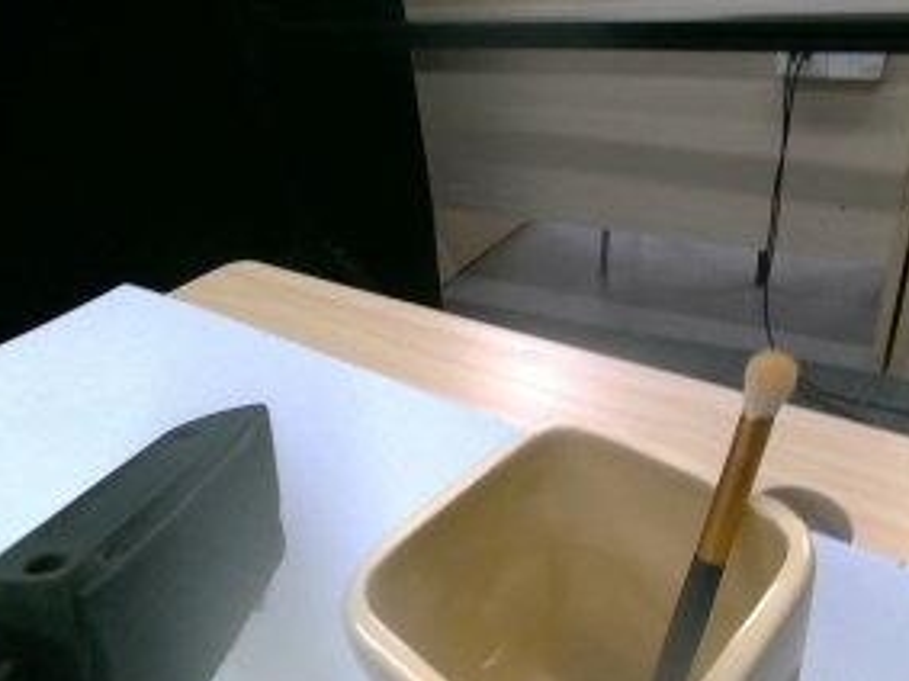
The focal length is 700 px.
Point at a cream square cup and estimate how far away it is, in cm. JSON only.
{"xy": [512, 592], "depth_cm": 20.8}
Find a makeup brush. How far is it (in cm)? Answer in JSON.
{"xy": [772, 371], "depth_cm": 14.9}
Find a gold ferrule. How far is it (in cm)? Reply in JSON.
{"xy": [756, 425], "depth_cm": 15.2}
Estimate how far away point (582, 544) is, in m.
0.21
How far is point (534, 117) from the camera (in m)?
1.52
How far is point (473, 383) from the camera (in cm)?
43.9
